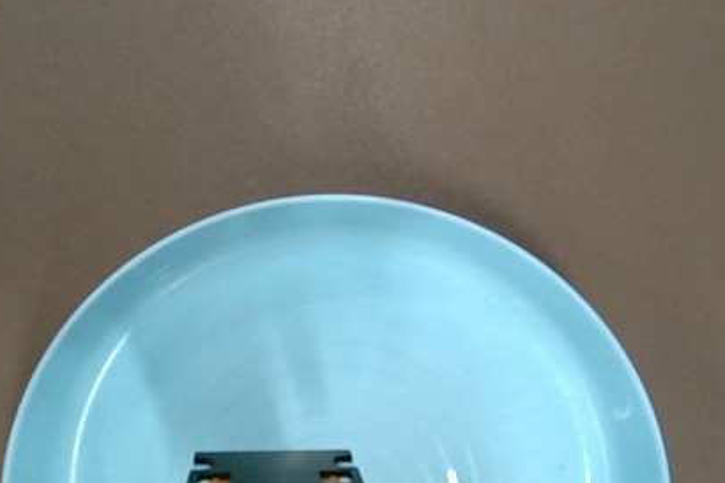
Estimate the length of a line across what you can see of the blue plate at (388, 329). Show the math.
True size ≈ 17.3 cm
Edges: (26, 394), (654, 421)
Apparent size = sqrt((654 - 26)^2 + (421 - 394)^2) = 629 px
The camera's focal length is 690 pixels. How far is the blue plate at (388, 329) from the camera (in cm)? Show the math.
Distance = focal length * true size / apparent size = 690 * 17.3 / 629 = 19.0 cm
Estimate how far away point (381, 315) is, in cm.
19.9
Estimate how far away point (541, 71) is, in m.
0.20
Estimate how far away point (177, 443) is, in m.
0.20
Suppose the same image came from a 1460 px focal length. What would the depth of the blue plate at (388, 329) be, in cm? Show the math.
Distance = focal length * true size / apparent size = 1460 * 17.3 / 629 = 40.2 cm
